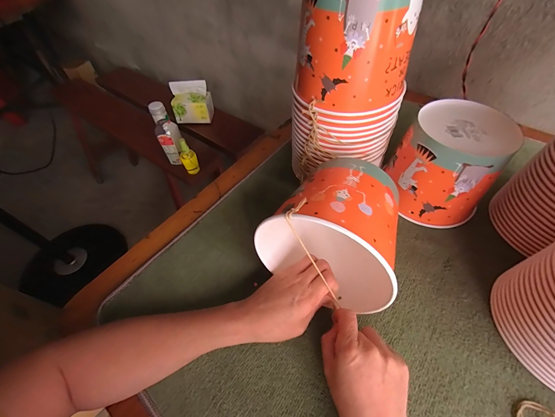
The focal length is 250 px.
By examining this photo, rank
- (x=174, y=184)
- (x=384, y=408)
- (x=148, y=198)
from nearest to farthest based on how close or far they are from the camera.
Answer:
(x=384, y=408) → (x=174, y=184) → (x=148, y=198)

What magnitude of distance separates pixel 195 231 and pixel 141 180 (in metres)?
1.189

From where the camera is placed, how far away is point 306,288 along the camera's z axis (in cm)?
29.5

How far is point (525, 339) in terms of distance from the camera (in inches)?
11.25

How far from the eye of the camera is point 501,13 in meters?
0.485

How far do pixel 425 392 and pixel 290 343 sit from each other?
0.156 m

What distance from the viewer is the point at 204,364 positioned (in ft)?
1.002

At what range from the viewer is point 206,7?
90.7cm

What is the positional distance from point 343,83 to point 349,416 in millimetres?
355

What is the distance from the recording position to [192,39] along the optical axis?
1.103 metres

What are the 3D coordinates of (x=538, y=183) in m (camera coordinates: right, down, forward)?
(0.356, -0.035, 0.341)

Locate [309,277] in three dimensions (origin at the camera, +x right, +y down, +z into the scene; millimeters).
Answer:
(40, 84, 308)

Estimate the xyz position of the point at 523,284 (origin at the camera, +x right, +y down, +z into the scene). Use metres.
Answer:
(0.300, 0.093, 0.304)

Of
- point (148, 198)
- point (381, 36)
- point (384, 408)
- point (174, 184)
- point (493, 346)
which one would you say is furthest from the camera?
point (148, 198)

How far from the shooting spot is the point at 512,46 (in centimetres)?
50.3

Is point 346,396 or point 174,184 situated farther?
point 174,184

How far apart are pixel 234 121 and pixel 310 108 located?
68.1 centimetres

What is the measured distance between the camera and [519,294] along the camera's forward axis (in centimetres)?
30.5

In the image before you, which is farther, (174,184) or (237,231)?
(174,184)

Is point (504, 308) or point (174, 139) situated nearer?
point (504, 308)

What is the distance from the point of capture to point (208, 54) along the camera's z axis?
1.112 m

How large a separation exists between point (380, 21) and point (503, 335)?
1.285ft

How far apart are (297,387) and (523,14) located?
2.440 ft
